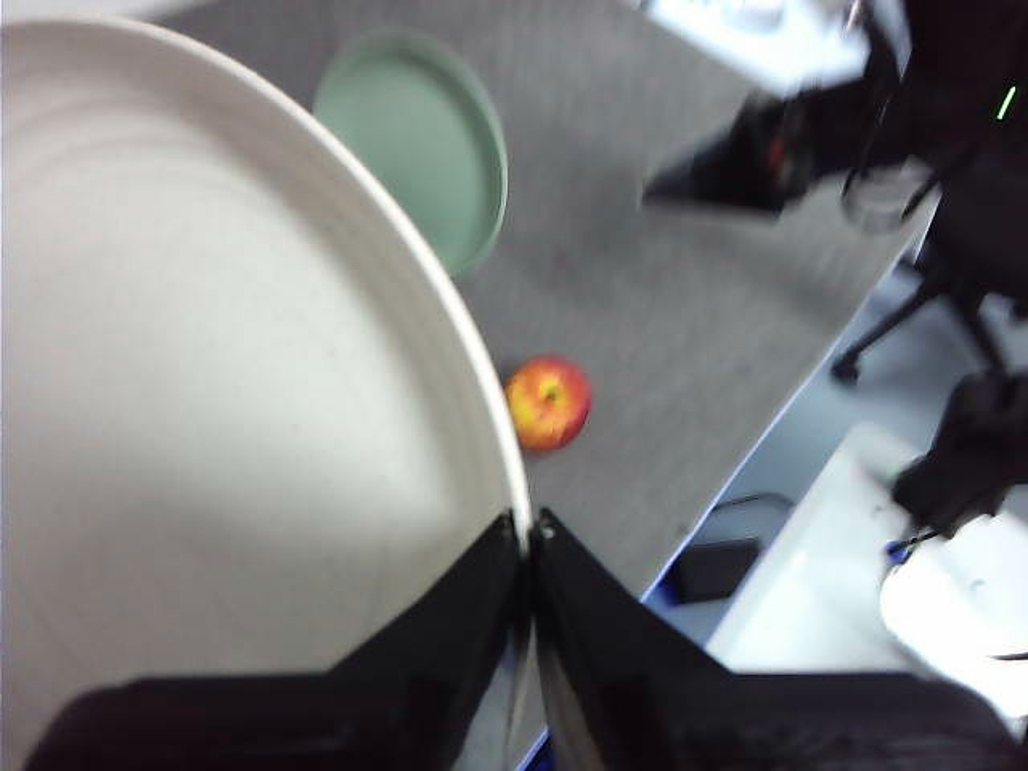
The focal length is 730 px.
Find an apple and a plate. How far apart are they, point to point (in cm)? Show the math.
Apple: at (548, 392), depth ~ 57.7 cm
Plate: at (412, 111), depth ~ 60.0 cm
Difference across the image ~ 25.6 cm
Depth difference = 60.0 - 57.7 = 2.3 cm
Straight-line distance = sqrt(difference across the image**2 + depth difference**2) = sqrt(25.6**2 + 2.3**2) = 25.7 cm
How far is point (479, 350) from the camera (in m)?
0.133
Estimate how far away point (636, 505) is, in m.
0.581
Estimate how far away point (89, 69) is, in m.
0.143
